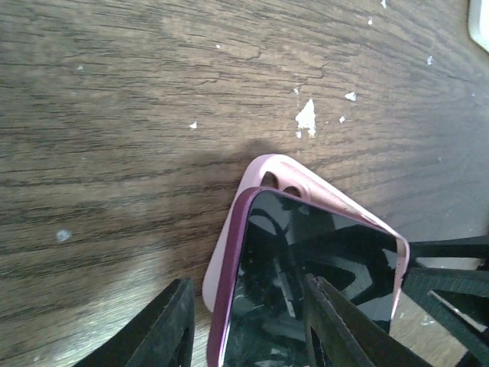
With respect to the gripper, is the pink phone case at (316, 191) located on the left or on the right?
Right
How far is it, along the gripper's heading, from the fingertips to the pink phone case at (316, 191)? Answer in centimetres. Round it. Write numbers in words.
Seven centimetres
